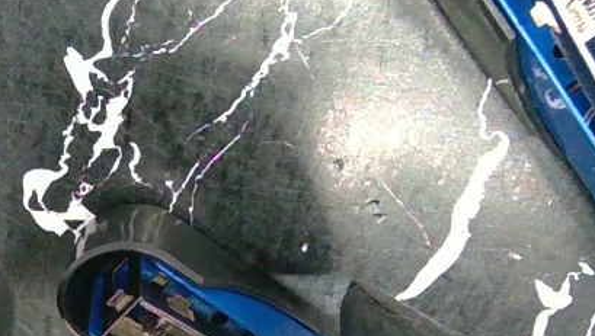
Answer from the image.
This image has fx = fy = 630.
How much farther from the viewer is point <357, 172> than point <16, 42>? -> ~1.2 in
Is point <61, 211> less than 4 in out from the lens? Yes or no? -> no
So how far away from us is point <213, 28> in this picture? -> ~5.1 in
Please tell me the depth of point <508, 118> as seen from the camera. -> ~6.1 in
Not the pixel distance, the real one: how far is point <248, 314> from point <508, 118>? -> ~2.9 in
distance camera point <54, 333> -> ~6.0 in
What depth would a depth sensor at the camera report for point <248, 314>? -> ~5.4 in
